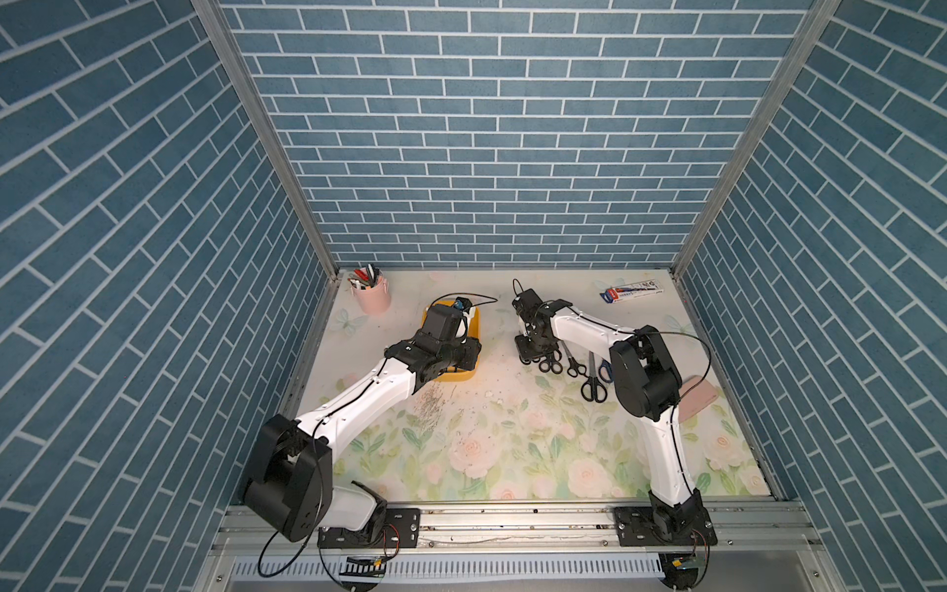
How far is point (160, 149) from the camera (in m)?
0.61
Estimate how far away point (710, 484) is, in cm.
81.2
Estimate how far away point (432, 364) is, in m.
0.62
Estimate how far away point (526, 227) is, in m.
1.13
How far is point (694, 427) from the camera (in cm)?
89.6
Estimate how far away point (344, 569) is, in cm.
71.5
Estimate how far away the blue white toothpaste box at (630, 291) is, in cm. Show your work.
Edge pixels: (601, 297), (658, 285)
Actual span ≈ 19.5 cm
Span in the image = √((658 − 601)² + (297 − 285)²) = 58 px
Focal length ≈ 360 px
Depth = focal length × actual span ÷ span in the image = 360 × 19.5 ÷ 58 = 121.0 cm
